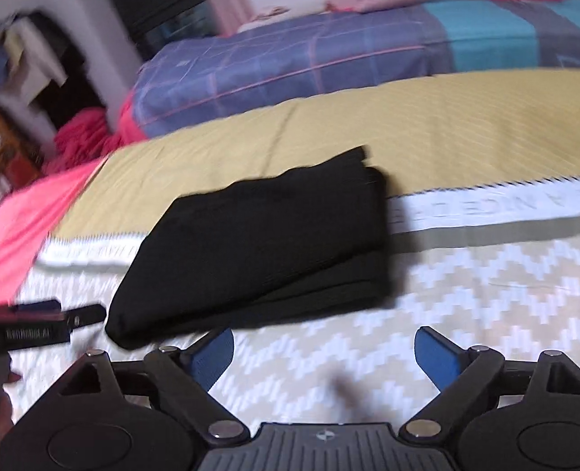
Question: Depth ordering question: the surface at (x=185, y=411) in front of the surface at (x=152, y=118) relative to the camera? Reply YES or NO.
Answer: YES

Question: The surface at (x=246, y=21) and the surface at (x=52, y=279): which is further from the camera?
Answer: The surface at (x=246, y=21) is the farther one.

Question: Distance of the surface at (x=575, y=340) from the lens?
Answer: The depth is 145 millimetres.

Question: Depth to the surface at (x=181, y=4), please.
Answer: Close to 1561 millimetres.

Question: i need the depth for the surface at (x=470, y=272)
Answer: The camera is 218 millimetres from the surface at (x=470, y=272).

